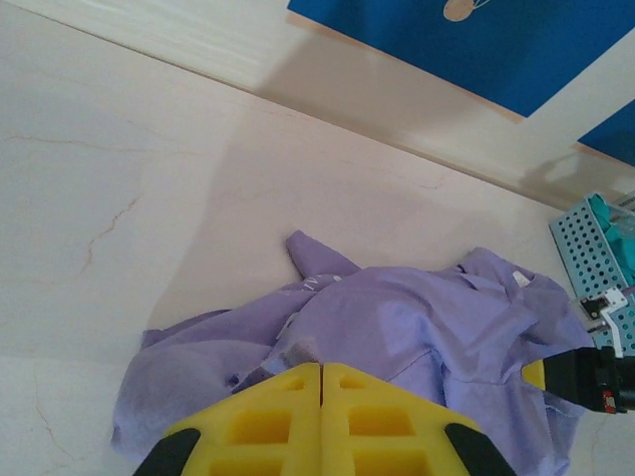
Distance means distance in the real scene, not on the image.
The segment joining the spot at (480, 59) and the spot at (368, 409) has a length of 58 centimetres.
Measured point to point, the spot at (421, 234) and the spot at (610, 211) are 41 centimetres apart.
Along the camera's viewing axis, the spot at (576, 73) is 56 centimetres out.
